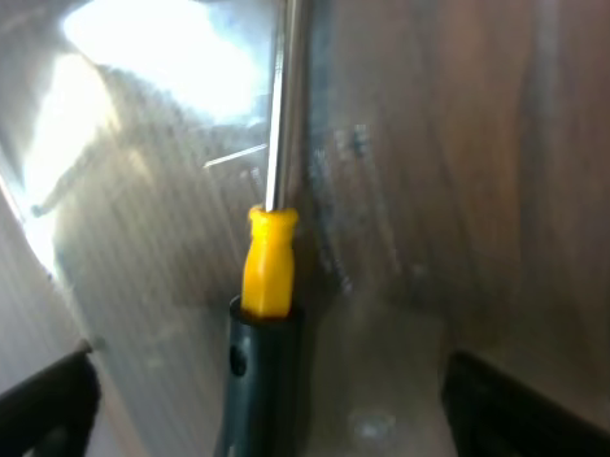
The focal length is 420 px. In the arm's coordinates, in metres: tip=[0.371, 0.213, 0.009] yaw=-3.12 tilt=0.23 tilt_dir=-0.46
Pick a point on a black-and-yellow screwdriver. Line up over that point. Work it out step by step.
Black-and-yellow screwdriver: pixel (258, 443)
Spot straight below the gripper: (271, 372)
Offset right in the image ≈ -0.002 m
Offset up in the image ≈ -0.021 m
Image right, in the arm's axes = (cos(yaw), sin(yaw)) = (cos(-3.12), sin(-3.12)) = (-1.000, -0.022)
Image up, in the arm's axes = (-sin(yaw), cos(yaw)) = (0.022, -1.000)
Move = offset right × image right + offset up × image up = -0.002 × (-1.000, -0.022) + (-0.021) × (0.022, -1.000) = (0.002, 0.021) m
Target = tip + move = (0.371, 0.213) + (0.002, 0.021) = (0.373, 0.234) m
Length of the move = √(0.002² + 0.021²) = 0.021 m
Already lined up (within 0.02 m)? 0.021 ≥ 0.02, so no
